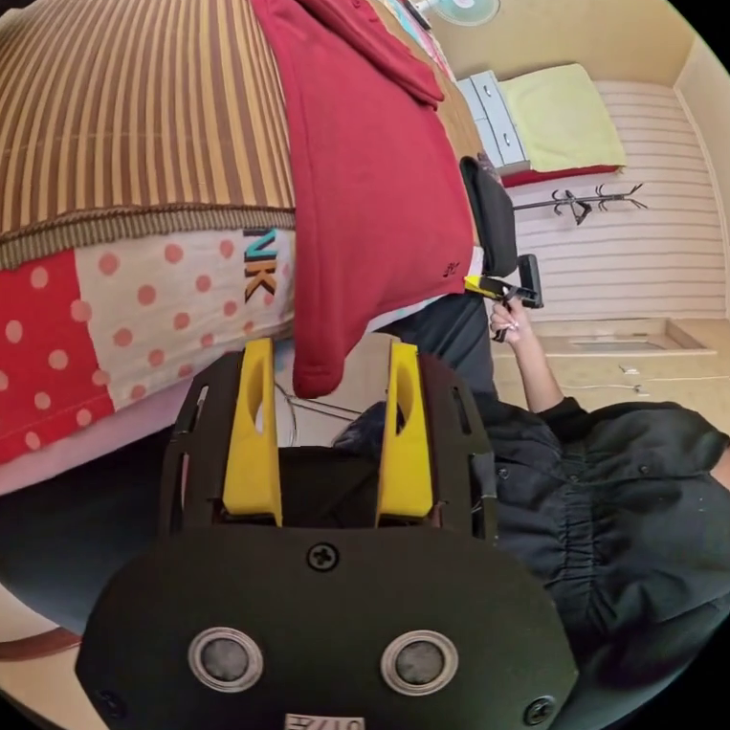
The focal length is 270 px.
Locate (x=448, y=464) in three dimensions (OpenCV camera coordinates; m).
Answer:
(0.025, 0.030, 0.077)

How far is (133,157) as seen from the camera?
7.9 cm

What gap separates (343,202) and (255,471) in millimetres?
222

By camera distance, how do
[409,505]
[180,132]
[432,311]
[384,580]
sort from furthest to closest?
[432,311] > [180,132] > [409,505] > [384,580]

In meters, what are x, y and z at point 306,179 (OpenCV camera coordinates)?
(-0.043, -0.144, 0.176)

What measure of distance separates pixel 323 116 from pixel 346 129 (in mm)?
33

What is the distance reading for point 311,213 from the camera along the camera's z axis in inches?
7.13

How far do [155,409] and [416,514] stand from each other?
0.172 metres

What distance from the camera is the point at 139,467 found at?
0.134 meters

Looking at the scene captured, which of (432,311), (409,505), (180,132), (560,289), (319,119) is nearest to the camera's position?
(409,505)

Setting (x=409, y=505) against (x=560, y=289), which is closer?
(x=409, y=505)

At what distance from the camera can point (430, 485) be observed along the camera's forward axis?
0.072 metres

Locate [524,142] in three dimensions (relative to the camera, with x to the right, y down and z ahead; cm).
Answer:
(162.1, -207.9, 179.1)

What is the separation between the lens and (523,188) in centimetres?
229.9

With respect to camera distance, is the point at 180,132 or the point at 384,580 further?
the point at 180,132

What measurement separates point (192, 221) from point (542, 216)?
3449 mm

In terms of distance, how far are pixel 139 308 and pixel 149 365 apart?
0.120ft

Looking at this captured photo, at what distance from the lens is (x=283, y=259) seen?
18.4cm

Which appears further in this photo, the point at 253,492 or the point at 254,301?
the point at 254,301

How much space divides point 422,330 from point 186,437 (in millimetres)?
659

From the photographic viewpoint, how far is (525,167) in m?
1.963

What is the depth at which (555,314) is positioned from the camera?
2850 millimetres

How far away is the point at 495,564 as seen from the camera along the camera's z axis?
1.89 inches
